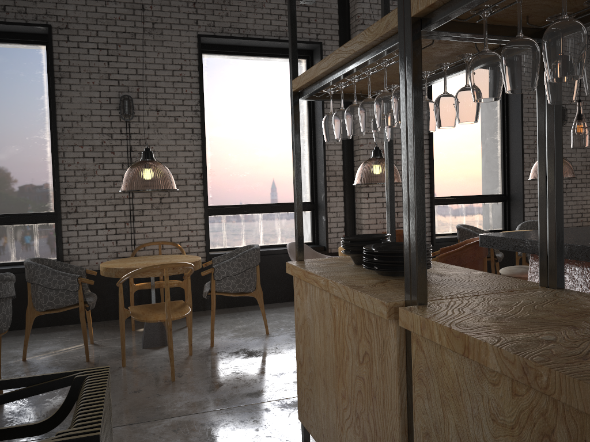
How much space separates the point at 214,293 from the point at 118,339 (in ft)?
3.94

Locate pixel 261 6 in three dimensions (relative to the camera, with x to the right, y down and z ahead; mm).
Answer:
(-417, -2577, 6428)

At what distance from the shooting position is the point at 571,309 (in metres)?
1.55

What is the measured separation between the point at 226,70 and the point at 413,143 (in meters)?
5.35

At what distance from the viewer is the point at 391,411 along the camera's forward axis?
5.92 ft

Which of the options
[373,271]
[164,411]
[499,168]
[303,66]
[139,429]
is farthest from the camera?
[499,168]

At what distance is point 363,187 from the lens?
656 cm

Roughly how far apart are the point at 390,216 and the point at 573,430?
1990 mm

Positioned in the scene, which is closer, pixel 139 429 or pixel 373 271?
pixel 373 271

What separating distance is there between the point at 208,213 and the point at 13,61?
2.82 metres

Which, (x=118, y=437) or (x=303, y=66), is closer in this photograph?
(x=118, y=437)

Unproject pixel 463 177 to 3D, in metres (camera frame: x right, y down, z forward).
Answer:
(2.57, -0.50, 7.78)

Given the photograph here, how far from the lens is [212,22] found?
20.4 ft

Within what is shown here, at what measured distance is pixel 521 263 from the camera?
7756 millimetres

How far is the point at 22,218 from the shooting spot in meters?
5.83

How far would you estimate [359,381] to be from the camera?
2.05 metres

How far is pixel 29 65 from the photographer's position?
5.89m

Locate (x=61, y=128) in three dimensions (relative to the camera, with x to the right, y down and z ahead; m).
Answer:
(-2.62, -0.92, 5.74)

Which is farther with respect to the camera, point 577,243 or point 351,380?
point 577,243

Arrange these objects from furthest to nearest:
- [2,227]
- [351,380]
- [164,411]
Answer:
[2,227]
[164,411]
[351,380]

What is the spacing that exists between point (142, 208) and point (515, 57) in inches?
207

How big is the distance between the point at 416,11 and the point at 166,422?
9.19 ft

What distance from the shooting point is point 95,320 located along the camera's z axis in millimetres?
5864
